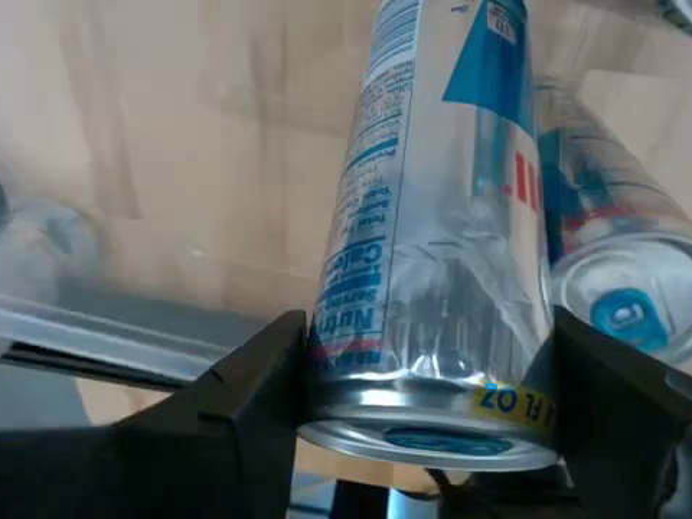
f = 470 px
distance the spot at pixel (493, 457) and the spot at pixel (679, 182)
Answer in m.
~0.209m
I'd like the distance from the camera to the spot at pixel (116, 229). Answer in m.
~0.312m
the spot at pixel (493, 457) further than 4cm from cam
Yes
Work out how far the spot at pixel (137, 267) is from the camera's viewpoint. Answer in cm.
~32.7cm
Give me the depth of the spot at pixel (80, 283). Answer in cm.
~31.1cm
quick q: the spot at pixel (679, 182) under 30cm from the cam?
Yes
